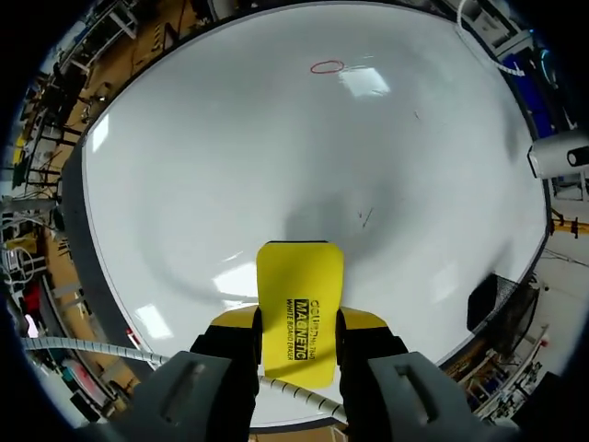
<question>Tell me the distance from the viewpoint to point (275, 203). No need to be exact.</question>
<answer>6 in</answer>
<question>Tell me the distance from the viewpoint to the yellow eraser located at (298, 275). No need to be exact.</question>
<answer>4 in</answer>
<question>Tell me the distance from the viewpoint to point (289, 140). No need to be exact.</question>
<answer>6 in</answer>
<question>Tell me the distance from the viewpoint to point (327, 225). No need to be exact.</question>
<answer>6 in</answer>
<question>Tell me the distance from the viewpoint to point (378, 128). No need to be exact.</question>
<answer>6 in</answer>
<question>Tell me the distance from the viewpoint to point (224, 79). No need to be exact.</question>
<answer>6 in</answer>
